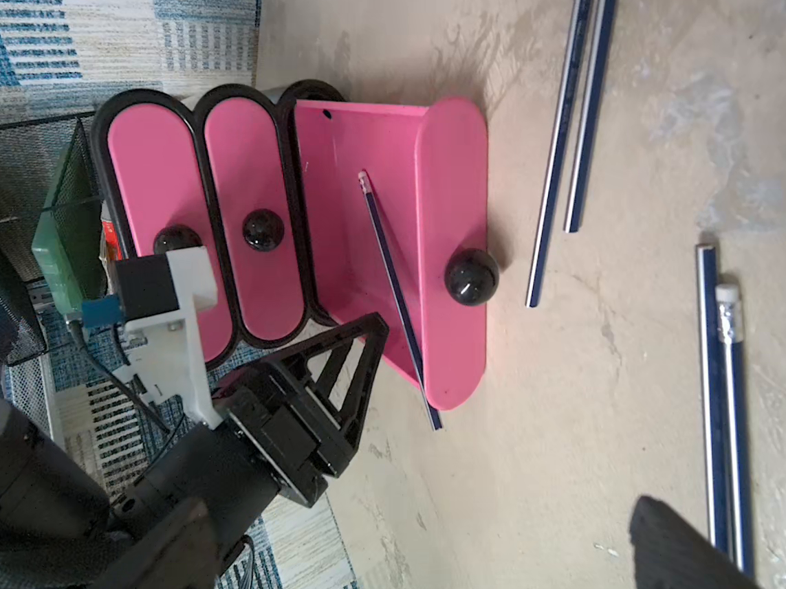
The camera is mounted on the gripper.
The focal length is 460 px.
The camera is 18.0 cm above the tabletop.
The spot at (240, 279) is 11.6 cm above the tabletop.
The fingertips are 14.4 cm off the tabletop.
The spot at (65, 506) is 22.6 cm above the tabletop.
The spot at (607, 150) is 0.0 cm above the tabletop.
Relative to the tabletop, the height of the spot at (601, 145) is 0.0 cm.
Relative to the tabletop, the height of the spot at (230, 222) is 11.5 cm.
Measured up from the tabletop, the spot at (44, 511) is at 23.1 cm.
